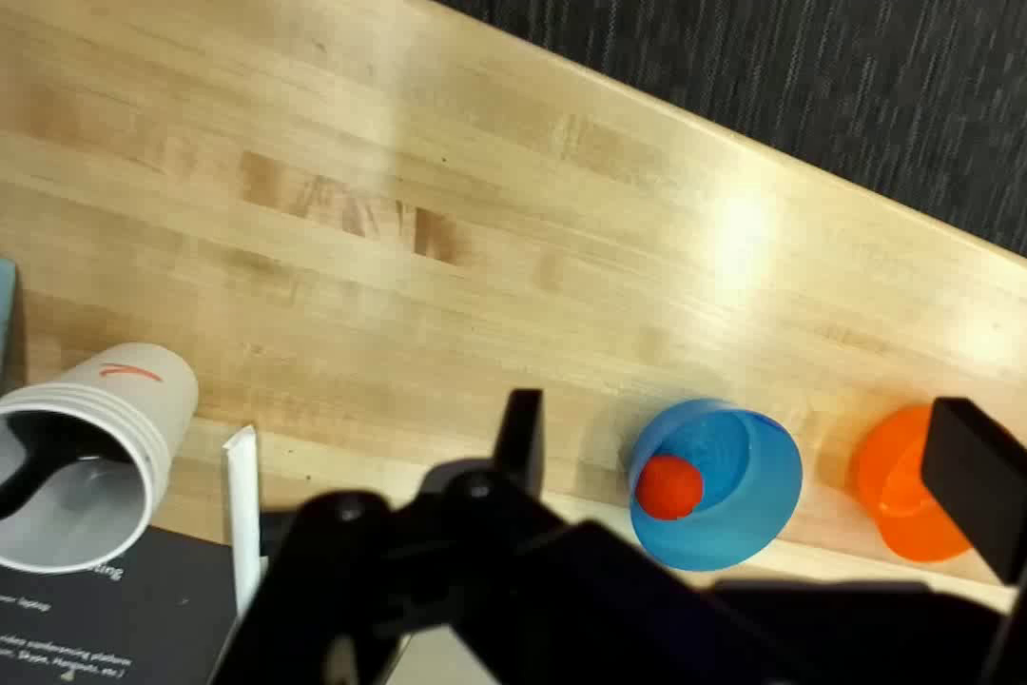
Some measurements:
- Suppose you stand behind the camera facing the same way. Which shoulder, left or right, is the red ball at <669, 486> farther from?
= left
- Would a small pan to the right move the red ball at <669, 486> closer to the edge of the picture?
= no
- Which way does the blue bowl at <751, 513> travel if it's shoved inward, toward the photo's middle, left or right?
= left
